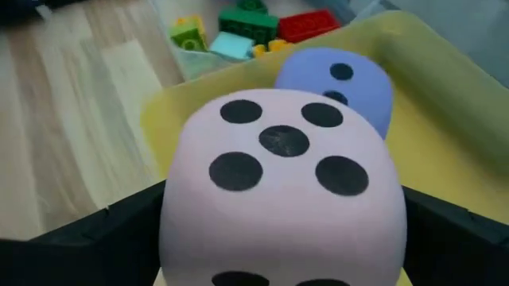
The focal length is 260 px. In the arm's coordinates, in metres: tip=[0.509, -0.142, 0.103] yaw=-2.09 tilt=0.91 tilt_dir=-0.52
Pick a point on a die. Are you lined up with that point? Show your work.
Die: pixel (283, 215)
Spot straight below the gripper: (280, 187)
Gap right in the image ~ -0.004 m
Gap up in the image ~ -0.023 m
Image right, in the arm's axes = (cos(yaw), sin(yaw)) = (cos(-2.09), sin(-2.09)) = (-0.496, -0.868)
Image up, in the arm's axes = (-sin(yaw), cos(yaw)) = (0.868, -0.496)
Move = gap right * image right + gap up * image up = -0.004 * (-0.496, -0.868) + (-0.023) * (0.868, -0.496) = (-0.018, 0.015) m
Goal = tip + move = (0.509, -0.142) + (-0.018, 0.015) = (0.491, -0.127) m
Length of the move = sqrt((-0.018)**2 + 0.015**2) = 0.023 m
Lined up (within 0.02 m)? 0.023 >= 0.02, so no
